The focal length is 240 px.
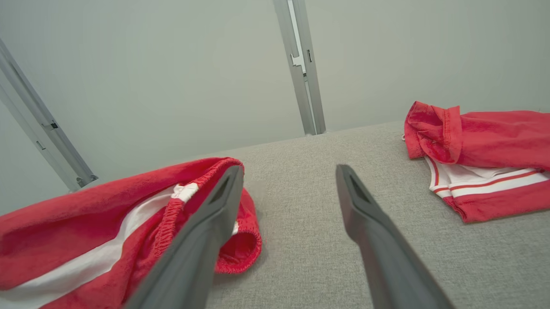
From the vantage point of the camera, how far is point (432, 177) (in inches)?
10.91

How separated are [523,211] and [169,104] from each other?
88.1 cm

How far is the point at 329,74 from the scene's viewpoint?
691 millimetres

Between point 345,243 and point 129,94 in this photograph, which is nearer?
point 345,243

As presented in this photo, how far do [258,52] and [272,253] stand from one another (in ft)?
1.967

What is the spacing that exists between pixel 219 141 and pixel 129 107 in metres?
0.342

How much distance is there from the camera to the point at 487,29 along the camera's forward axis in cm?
56.9

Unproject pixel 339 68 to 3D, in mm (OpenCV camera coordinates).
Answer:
(188, -249, 676)

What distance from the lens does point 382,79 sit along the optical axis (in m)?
0.672

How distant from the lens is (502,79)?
61.6 cm

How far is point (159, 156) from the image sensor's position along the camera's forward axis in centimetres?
94.0

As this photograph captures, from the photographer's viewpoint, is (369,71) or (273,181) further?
(369,71)

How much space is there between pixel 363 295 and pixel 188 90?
763 millimetres

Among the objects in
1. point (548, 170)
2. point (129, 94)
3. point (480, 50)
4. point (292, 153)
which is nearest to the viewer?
point (548, 170)

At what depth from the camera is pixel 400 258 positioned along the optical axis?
0.217 feet

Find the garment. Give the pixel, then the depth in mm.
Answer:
(95, 250), 248 mm

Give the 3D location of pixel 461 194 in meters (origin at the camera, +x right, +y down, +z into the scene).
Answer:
(0.185, 0.040, 0.227)

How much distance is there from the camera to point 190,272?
0.209ft
